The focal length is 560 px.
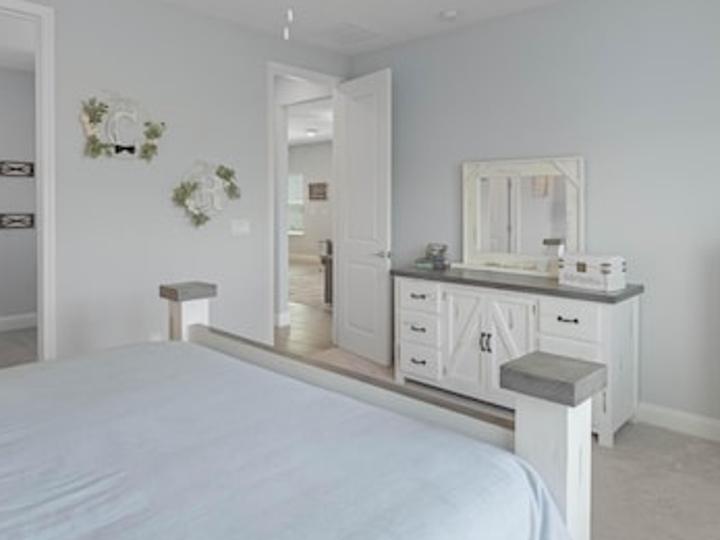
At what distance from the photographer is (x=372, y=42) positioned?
4387 mm

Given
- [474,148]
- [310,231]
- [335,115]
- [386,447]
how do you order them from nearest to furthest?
[386,447], [474,148], [335,115], [310,231]

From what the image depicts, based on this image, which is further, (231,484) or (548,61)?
(548,61)

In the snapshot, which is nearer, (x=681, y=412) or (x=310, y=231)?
(x=681, y=412)

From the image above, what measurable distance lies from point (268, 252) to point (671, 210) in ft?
9.04

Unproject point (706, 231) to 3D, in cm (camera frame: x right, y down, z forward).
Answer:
(192, -22, 299)

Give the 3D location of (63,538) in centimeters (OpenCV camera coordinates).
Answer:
(-50, 45, 103)

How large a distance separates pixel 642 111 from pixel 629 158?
0.94ft

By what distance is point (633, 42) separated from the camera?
3.12m

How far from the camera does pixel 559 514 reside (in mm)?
1240

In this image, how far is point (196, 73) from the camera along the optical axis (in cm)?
379

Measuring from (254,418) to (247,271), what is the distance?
2.77 metres

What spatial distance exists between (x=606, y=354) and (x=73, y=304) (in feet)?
9.90

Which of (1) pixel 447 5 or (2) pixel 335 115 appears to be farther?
(2) pixel 335 115

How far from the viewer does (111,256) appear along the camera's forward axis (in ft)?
11.6

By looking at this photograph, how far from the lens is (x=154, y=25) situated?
3.57 metres

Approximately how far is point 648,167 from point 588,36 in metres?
0.91

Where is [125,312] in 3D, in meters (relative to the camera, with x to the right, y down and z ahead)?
(-1.44, 0.24, 3.62)

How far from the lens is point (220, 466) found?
1267 mm

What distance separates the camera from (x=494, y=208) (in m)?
3.96

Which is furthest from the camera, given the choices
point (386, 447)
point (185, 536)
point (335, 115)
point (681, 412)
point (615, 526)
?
point (335, 115)

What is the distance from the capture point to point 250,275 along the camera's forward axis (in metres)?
4.23

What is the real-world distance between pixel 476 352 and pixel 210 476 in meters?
2.60
